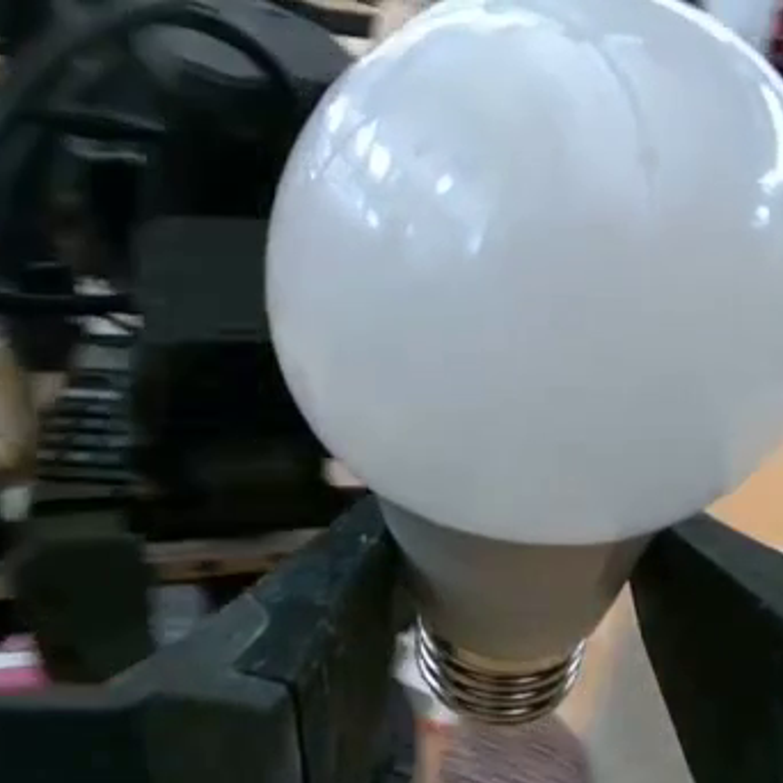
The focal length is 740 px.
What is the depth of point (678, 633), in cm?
8.6
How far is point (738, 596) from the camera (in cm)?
7.3
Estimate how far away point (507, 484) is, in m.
0.067
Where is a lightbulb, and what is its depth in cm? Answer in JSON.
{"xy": [555, 275], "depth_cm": 6.0}
